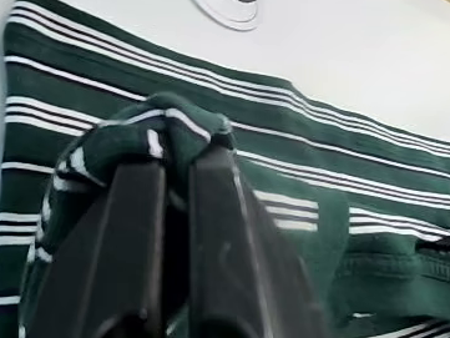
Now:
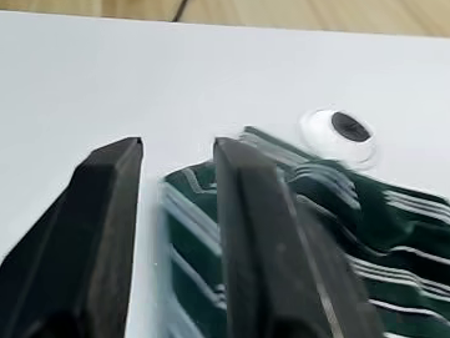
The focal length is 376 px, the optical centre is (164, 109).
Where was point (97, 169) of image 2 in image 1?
on the gripper
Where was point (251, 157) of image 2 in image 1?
on the gripper
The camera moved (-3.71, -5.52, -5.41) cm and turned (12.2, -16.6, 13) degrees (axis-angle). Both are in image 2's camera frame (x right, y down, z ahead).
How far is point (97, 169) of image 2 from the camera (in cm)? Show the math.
Match in image 1: it moves with the camera, so can't triangulate
Estimated depth ≈ 7.6 cm
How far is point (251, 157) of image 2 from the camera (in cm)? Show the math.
Match in image 1: it moves with the camera, so can't triangulate
Estimated depth ≈ 8.2 cm
